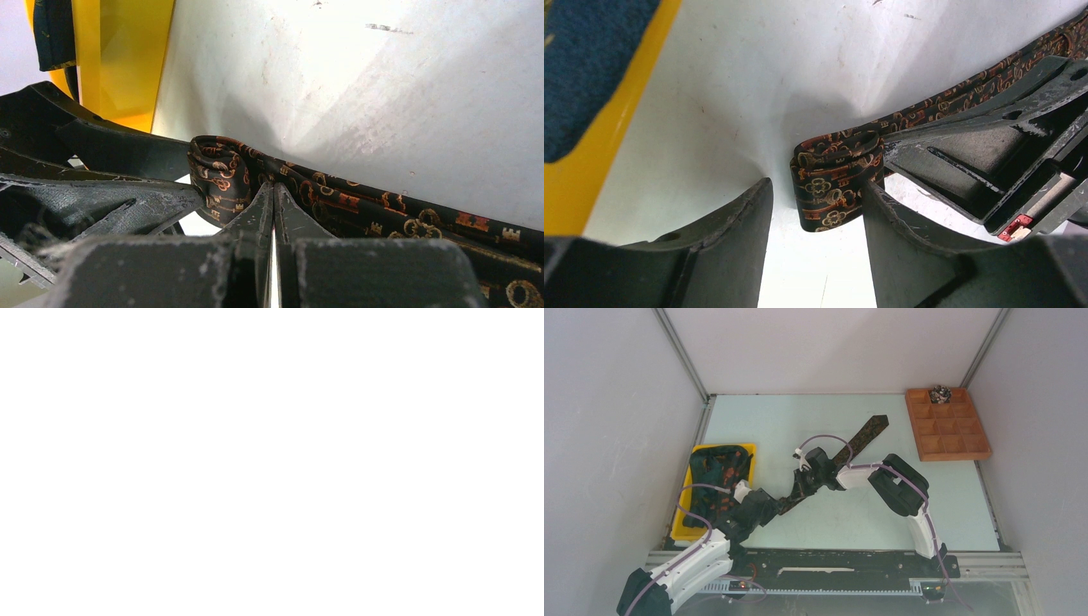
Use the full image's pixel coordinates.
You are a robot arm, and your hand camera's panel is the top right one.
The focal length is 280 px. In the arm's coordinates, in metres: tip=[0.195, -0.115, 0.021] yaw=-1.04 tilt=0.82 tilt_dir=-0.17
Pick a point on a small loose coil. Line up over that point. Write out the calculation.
Small loose coil: at (832, 180)
Where the gripper would land: (813, 187)
Error right in the picture ≈ 0.006 m
Error up in the picture ≈ 0.006 m
Picture right, in the arm's axes = (cos(yaw), sin(yaw)) = (cos(-1.04), sin(-1.04)) = (0.506, -0.862)
Picture up, in the arm's axes = (-sin(yaw), cos(yaw)) = (0.862, 0.506)
Move = error right × picture right + error up × picture up = 0.006 × (0.506, -0.862) + 0.006 × (0.862, 0.506) = (0.008, -0.002) m
New position = tip + move = (0.195, -0.115) + (0.008, -0.002) = (0.203, -0.117) m
Distance to move = √(0.008² + (-0.002)²) = 0.008 m
Lined up already (within 0.02 m)? 0.008 < 0.02, so yes
